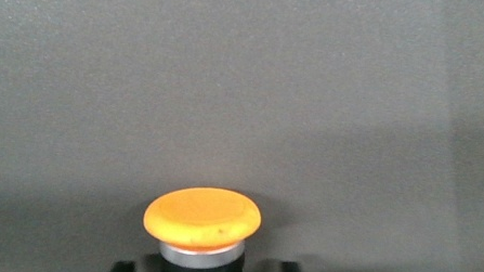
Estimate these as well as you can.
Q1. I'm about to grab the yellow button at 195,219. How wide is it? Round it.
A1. 4 centimeters.

